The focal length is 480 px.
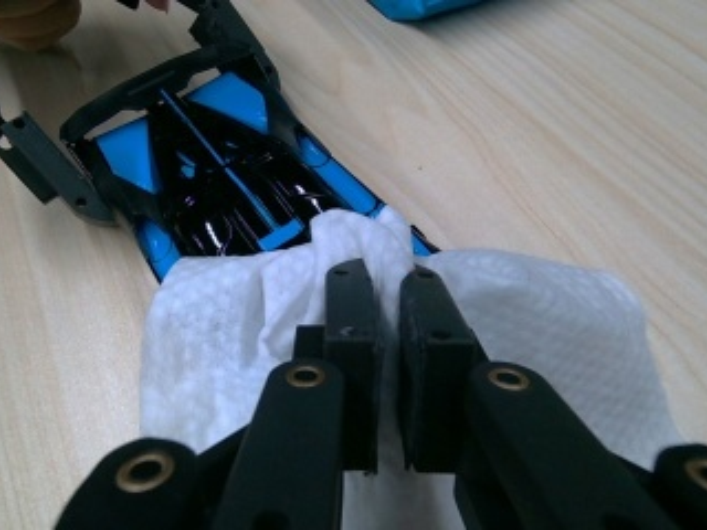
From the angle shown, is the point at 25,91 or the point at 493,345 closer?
the point at 493,345

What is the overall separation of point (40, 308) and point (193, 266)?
0.238 ft

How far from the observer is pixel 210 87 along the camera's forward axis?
159 mm

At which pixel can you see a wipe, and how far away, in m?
(228,321), 0.099 m

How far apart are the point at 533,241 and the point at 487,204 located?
2.0 centimetres

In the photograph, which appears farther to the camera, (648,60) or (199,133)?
(648,60)

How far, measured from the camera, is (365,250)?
0.340 feet

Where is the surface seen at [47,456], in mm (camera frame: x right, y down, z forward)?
(-82, 51, 123)

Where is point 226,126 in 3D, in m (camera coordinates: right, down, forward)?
(-0.041, -0.045, 0.153)

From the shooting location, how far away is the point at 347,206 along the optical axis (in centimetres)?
14.3

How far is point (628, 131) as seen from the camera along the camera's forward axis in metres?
0.178

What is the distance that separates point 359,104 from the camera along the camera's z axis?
0.632 feet

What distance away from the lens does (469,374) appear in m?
0.070

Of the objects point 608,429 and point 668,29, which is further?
point 668,29

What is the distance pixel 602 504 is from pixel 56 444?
0.433 ft

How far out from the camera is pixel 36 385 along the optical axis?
134mm

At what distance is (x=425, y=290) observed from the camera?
0.288 feet

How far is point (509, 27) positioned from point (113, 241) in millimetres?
188
